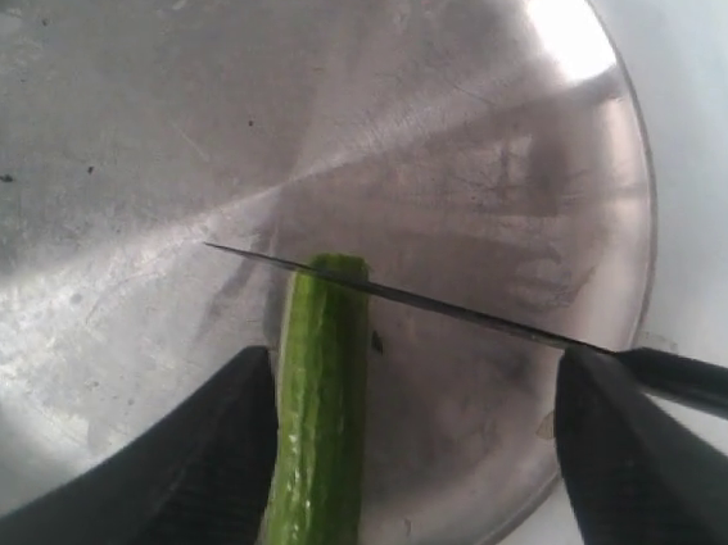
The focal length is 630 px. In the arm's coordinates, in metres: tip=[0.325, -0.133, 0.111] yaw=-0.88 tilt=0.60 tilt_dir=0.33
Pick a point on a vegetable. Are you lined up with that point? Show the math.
Vegetable: at (319, 421)
Spot straight below the gripper: (362, 378)
Error right in the image ≈ -0.013 m
Error up in the image ≈ -0.010 m
Image right, in the arm's axes = (cos(yaw), sin(yaw)) = (cos(-0.88), sin(-0.88)) = (0.637, -0.771)
Image up, in the arm's axes = (-sin(yaw), cos(yaw)) = (0.771, 0.637)
Move = error right * image right + error up * image up = -0.013 * (0.637, -0.771) + (-0.010) * (0.771, 0.637) = (-0.016, 0.004) m
New position = tip + move = (0.325, -0.133) + (-0.016, 0.004) = (0.309, -0.129) m
Length of the move = sqrt((-0.016)^2 + 0.004^2) = 0.016 m
Lined up (within 0.02 m)? 0.016 < 0.02, so yes
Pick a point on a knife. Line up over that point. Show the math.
Knife: at (450, 310)
Spot straight below the gripper: (362, 378)
Error right in the image ≈ 0.031 m
Error up in the image ≈ 0.021 m
Image right, in the arm's axes = (cos(yaw), sin(yaw)) = (cos(-0.88), sin(-0.88)) = (0.637, -0.771)
Image up, in the arm's axes = (-sin(yaw), cos(yaw)) = (0.771, 0.637)
Move = error right * image right + error up * image up = 0.031 * (0.637, -0.771) + 0.021 * (0.771, 0.637) = (0.036, -0.011) m
New position = tip + move = (0.325, -0.133) + (0.036, -0.011) = (0.361, -0.144) m
Length of the move = sqrt(0.036^2 + (-0.011)^2) = 0.038 m
Lined up to begin with (within 0.02 m)? 0.038 >= 0.02, so no
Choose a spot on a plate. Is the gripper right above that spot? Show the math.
Plate: at (424, 113)
Spot straight below the gripper: (362, 378)
Error right in the image ≈ 0.023 m
Error up in the image ≈ 0.087 m
Image right, in the arm's axes = (cos(yaw), sin(yaw)) = (cos(-0.88), sin(-0.88)) = (0.637, -0.771)
Image up, in the arm's axes = (-sin(yaw), cos(yaw)) = (0.771, 0.637)
Move = error right * image right + error up * image up = 0.023 * (0.637, -0.771) + 0.087 * (0.771, 0.637) = (0.082, 0.038) m
New position = tip + move = (0.325, -0.133) + (0.082, 0.038) = (0.407, -0.095) m
Length of the move = sqrt(0.082^2 + 0.038^2) = 0.090 m
Lined up (within 0.02 m)? 0.090 >= 0.02, so no
